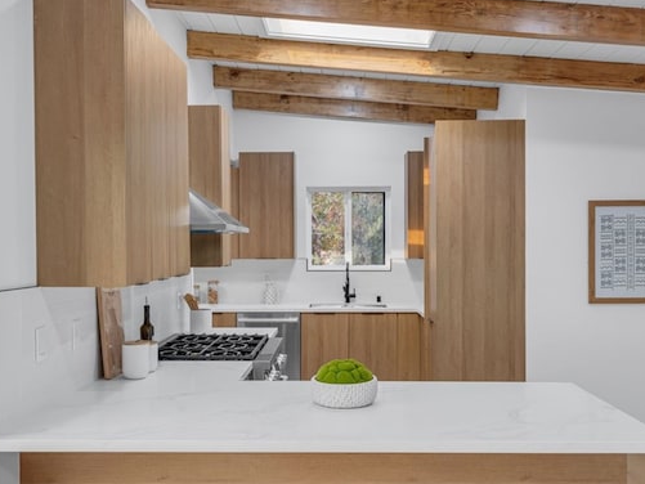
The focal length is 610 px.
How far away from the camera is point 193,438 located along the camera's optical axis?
1824mm

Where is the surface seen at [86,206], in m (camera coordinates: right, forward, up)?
(-0.81, 2.09, 0.12)

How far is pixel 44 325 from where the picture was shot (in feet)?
7.26

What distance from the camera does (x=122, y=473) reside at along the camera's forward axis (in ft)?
6.59

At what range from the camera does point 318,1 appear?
3213 mm

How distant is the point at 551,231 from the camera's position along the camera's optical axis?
177 inches

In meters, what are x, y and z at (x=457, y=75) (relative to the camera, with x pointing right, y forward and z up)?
(0.95, 4.30, 1.18)

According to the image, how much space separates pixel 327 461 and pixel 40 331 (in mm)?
1118

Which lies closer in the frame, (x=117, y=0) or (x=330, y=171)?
(x=117, y=0)

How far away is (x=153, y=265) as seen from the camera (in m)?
2.39

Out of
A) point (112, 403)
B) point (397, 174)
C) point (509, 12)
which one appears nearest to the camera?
point (112, 403)

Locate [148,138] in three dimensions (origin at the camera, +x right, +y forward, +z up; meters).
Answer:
(-0.66, 2.32, 0.39)

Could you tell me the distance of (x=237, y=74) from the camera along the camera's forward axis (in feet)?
17.6

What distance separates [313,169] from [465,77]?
2419 mm

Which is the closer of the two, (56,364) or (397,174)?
(56,364)

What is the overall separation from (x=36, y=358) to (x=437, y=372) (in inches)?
122

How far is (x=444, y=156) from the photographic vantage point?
4.54m

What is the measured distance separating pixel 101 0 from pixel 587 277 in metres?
3.78

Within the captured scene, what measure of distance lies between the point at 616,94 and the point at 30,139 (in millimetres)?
4024

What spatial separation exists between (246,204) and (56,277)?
13.1 ft

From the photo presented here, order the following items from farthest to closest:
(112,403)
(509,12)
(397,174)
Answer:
1. (397,174)
2. (509,12)
3. (112,403)

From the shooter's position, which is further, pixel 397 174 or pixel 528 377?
pixel 397 174

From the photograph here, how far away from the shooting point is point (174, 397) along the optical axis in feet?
7.72
